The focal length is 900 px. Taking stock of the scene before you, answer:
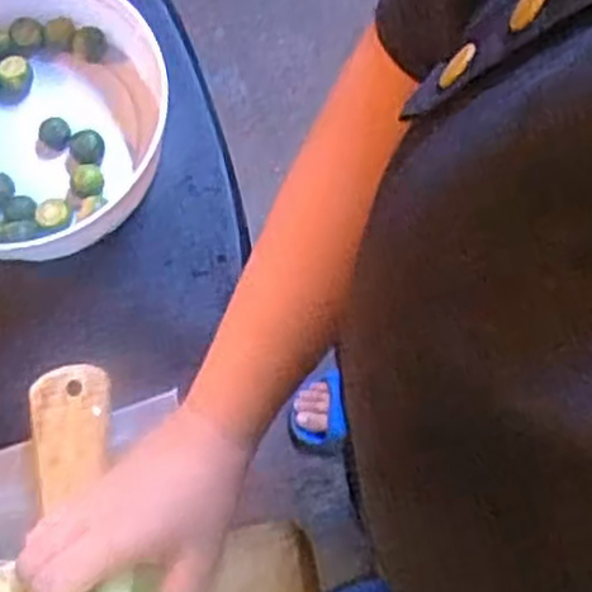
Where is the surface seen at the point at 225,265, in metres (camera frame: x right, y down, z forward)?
(-0.052, -0.023, 0.647)

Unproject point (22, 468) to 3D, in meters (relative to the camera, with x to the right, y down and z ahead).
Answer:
(-0.163, 0.101, 0.537)

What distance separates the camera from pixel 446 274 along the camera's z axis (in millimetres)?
247

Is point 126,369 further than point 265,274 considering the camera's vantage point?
Yes

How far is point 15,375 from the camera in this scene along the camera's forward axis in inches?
24.10

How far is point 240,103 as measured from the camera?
4.913ft

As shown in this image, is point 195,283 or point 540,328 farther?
point 195,283

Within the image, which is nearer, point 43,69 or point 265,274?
point 265,274

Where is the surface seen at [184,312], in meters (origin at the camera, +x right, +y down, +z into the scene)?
(-0.080, 0.010, 0.635)

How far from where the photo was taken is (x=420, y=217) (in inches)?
9.87

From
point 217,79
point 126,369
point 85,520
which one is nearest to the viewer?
point 85,520

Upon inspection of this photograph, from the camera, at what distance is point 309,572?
0.51m

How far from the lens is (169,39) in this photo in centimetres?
67.6

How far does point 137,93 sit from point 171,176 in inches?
2.84

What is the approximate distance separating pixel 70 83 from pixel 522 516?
53.0cm

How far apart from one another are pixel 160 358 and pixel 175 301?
0.04 meters

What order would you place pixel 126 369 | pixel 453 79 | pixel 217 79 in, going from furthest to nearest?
pixel 217 79
pixel 126 369
pixel 453 79

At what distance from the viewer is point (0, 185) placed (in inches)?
24.97

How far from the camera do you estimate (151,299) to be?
2.097ft

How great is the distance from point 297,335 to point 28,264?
0.27 metres

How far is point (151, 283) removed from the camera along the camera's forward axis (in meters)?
0.64

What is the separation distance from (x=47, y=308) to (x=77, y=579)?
0.24 meters

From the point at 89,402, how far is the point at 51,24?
31.5 centimetres
